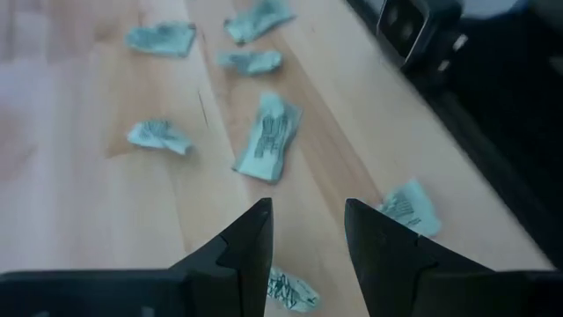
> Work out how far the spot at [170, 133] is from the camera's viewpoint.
Looks like 7.4 inches.
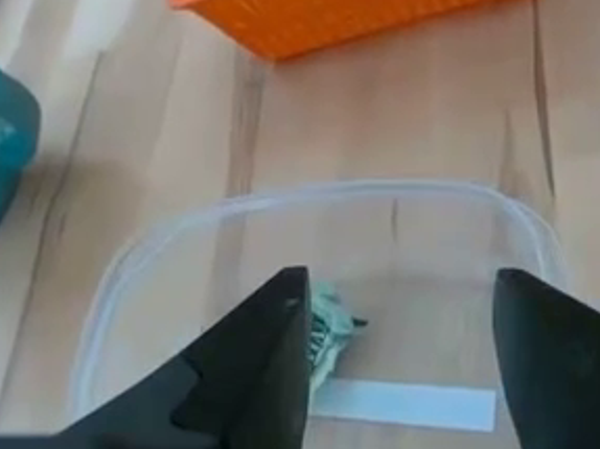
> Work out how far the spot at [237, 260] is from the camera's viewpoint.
Looks like 10.5 inches.
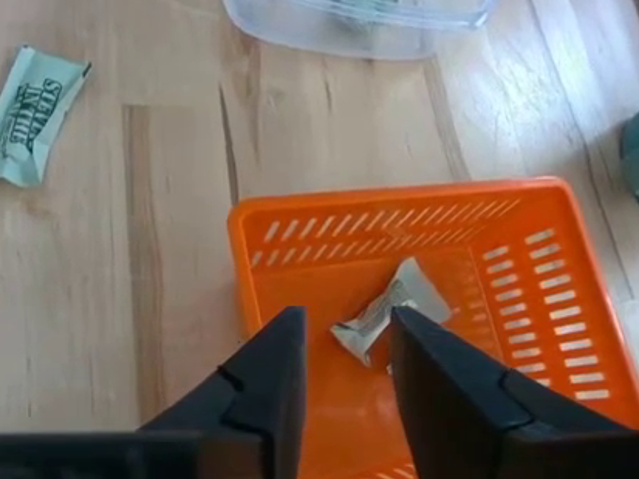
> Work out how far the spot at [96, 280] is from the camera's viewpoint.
Looks like 7.5 inches.
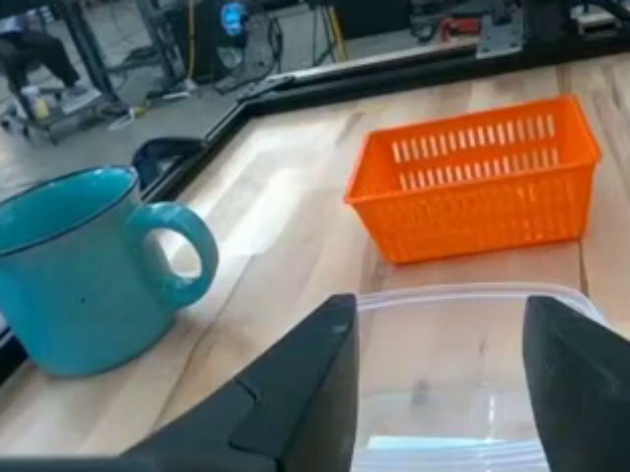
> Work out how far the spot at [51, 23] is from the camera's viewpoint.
Looks like 141.3 inches.
